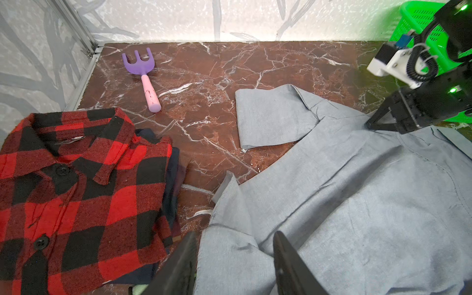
Measure the sideways offset of the red-and-black plaid shirt located at 84,226 from the jaws. Measure in cm. Answer in a sentence.
Measured sideways from the fingers, the position of the red-and-black plaid shirt located at 84,226 is 18.0 centimeters left.
Is the pink handle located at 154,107 to the gripper's left or to its right? Answer in a sentence.
Relative to the end effector, the pink handle falls on the left.
In which direction and by how much should the end effector translate sideways to align with the grey shirt located at 366,196 (cm)? Answer in a sentence.
Measured sideways from the fingers, the position of the grey shirt located at 366,196 is 23.5 centimeters right.
Along the line the hand is pointing, how far ahead of the fingertips does the grey shirt located at 366,196 lie (cm)? Answer in a sentence.
Projected onto the approach axis, the distance from the fingertips to the grey shirt located at 366,196 comes to 16.1 centimeters.
Estimate depth: the pink handle. Measure in cm. Answer in a sentence.
From the lens, the pink handle is about 36.7 centimeters away.
How far ahead, along the approach direction, is the red-and-black plaid shirt located at 84,226 from the gripper fingers (cm)? Answer in a sentence.
Moving straight along its axis, the tool tip reaches the level of the red-and-black plaid shirt located at 84,226 after 7.8 centimeters.
